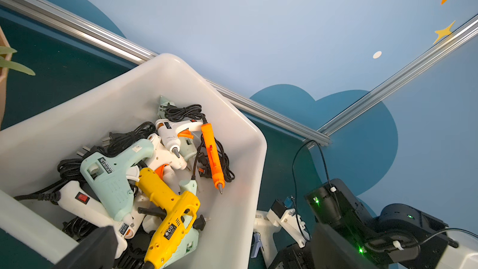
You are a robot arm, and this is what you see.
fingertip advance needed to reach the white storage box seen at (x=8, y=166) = 99 mm
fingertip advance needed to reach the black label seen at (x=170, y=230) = 112 mm
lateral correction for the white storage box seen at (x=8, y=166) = left
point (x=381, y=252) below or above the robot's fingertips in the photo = below
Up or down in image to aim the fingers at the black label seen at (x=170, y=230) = down
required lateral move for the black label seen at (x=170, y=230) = left
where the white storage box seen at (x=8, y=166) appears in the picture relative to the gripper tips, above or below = above
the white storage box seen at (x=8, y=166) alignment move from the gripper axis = left by 213 mm, down by 50 mm
